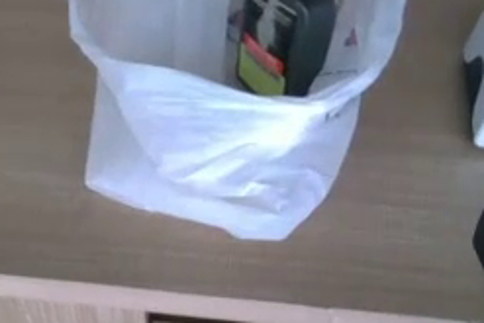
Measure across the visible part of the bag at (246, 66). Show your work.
Real size ≈ 16.4 cm
Opposite edges: (96, 66), (383, 66)
Size in the image = 383 - 96 = 287 px
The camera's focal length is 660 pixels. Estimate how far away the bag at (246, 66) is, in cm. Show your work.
Depth = focal length · real size / size in the image = 660 · 16.4 / 287 = 37.7 cm
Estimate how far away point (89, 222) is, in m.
0.422
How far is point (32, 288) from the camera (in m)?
0.405
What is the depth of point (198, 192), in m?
0.370
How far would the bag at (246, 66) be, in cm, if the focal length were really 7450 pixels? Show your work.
Depth = focal length · real size / size in the image = 7450 · 16.4 / 287 = 425.7 cm
